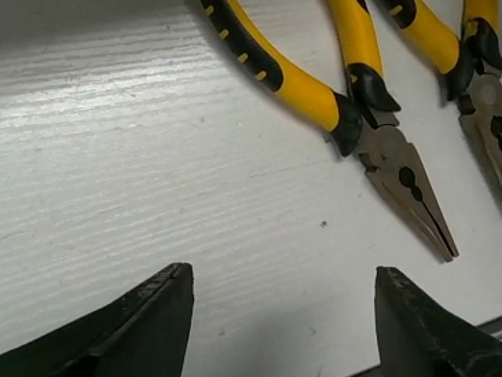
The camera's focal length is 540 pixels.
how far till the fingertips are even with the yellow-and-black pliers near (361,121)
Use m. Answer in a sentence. The forward offset of the yellow-and-black pliers near (361,121) from the gripper's fingertips along the gripper's axis is 0.084 m.
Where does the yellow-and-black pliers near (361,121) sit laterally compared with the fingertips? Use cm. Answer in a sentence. Lining my fingers up with the yellow-and-black pliers near (361,121) takes a sideways move of 2.9 cm to the right.
